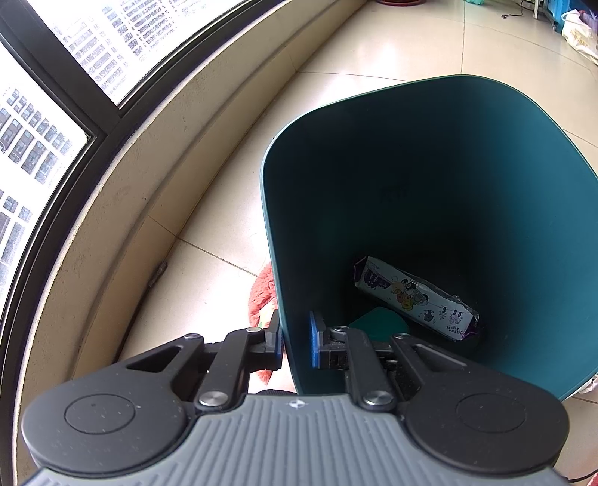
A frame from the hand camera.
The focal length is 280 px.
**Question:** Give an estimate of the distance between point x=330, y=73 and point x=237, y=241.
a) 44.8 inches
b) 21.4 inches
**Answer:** b) 21.4 inches

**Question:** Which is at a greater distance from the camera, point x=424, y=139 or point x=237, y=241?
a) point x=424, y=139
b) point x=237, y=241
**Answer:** b) point x=237, y=241

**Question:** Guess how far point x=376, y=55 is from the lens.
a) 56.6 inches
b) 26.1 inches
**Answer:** b) 26.1 inches

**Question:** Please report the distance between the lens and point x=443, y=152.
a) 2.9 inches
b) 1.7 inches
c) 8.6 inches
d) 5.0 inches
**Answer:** c) 8.6 inches

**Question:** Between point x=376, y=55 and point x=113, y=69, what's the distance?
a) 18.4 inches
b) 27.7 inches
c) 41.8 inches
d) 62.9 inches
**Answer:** b) 27.7 inches

